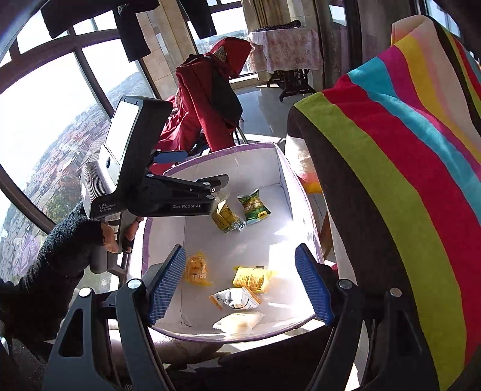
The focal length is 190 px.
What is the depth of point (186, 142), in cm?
73.0
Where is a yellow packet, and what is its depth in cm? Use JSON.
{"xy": [254, 278], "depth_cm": 27.5}
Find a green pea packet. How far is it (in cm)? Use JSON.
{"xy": [254, 209], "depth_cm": 37.7}
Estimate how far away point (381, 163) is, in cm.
10.9
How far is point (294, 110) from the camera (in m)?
0.186
